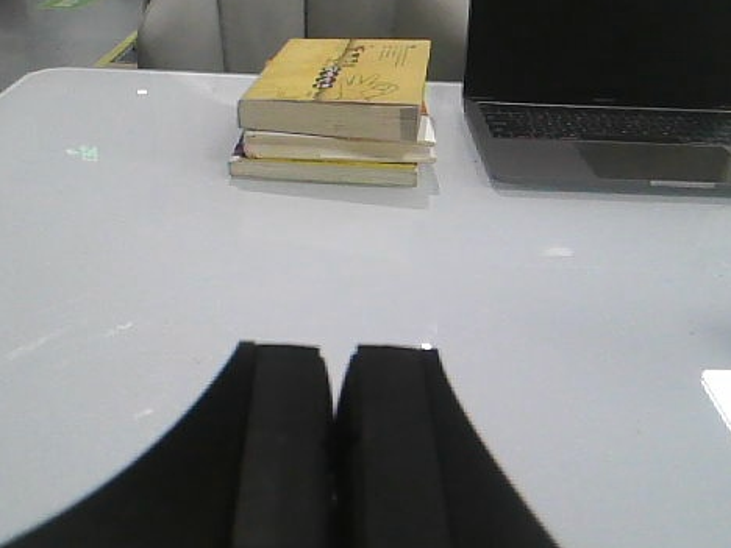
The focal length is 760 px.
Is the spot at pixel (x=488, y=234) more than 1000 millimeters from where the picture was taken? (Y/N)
N
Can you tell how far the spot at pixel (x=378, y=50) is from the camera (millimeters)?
Roughly 735 millimeters
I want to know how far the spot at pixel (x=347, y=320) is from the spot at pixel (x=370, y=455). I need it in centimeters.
Roughly 36.1 centimeters
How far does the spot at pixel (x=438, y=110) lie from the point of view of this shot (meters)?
Roughly 0.801 meters
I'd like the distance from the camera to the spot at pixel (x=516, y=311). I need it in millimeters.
Roughly 467 millimeters
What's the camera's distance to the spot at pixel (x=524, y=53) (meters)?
Roughly 0.788 meters
